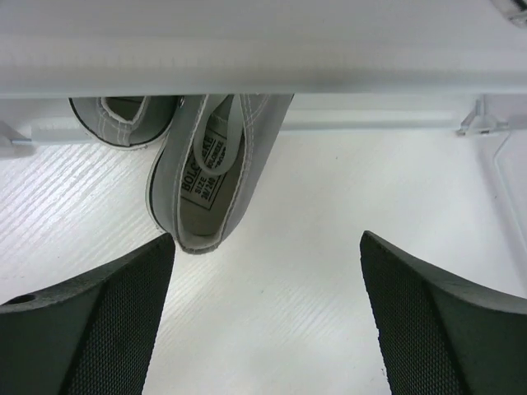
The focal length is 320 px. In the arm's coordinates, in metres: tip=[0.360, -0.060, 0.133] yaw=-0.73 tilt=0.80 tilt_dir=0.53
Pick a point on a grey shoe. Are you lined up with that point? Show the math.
Grey shoe: at (209, 164)
Spot straight below the gripper: (223, 205)
Error right in the picture ≈ -0.009 m
Error up in the picture ≈ 0.033 m
Picture right, in the arm's axes = (cos(yaw), sin(yaw)) = (cos(-0.73), sin(-0.73)) = (0.745, -0.667)
Picture up, in the arm's axes = (-sin(yaw), cos(yaw)) = (0.667, 0.745)
Move = error right × picture right + error up × picture up = -0.009 × (0.745, -0.667) + 0.033 × (0.667, 0.745) = (0.015, 0.031) m
Target = tip + move = (0.360, -0.060) + (0.015, 0.031) = (0.375, -0.029) m
Length of the move = √(0.015² + 0.031²) = 0.034 m
Lined up (within 0.02 m)? 0.034 ≥ 0.02, so no
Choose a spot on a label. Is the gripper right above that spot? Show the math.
Label: at (200, 187)
Spot straight below the gripper: (223, 205)
Error right in the picture ≈ -0.016 m
Error up in the picture ≈ 0.015 m
Picture right, in the arm's axes = (cos(yaw), sin(yaw)) = (cos(-0.73), sin(-0.73)) = (0.745, -0.667)
Picture up, in the arm's axes = (-sin(yaw), cos(yaw)) = (0.667, 0.745)
Move = error right × picture right + error up × picture up = -0.016 × (0.745, -0.667) + 0.015 × (0.667, 0.745) = (-0.002, 0.022) m
Target = tip + move = (0.360, -0.060) + (-0.002, 0.022) = (0.358, -0.038) m
Length of the move = √((-0.002)² + 0.022²) = 0.022 m
Lined up (within 0.02 m)? 0.022 ≥ 0.02, so no
